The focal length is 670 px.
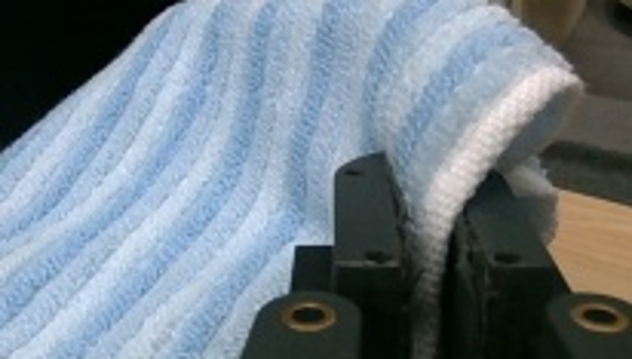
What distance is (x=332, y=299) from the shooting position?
2.89 inches

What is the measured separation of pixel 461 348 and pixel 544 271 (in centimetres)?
1.5

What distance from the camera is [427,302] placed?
0.297 feet

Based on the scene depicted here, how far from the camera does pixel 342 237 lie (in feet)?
0.28

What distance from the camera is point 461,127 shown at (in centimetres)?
9.0

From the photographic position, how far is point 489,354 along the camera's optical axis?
0.07 metres

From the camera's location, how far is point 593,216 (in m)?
0.44

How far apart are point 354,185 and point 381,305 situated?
22 mm

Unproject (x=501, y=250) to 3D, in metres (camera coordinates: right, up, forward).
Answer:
(0.022, -0.008, 0.077)

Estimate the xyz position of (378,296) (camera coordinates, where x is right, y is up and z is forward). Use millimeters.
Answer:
(8, -14, 80)

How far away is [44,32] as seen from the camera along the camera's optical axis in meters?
1.34

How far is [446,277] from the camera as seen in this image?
9.0cm
